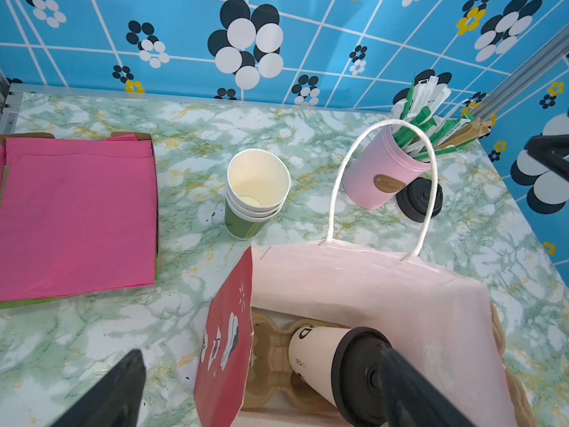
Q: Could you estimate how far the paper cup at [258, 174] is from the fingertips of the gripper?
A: Roughly 31.5 cm
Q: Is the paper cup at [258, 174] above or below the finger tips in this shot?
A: Above
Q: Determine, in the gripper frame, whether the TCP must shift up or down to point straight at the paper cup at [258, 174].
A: Down
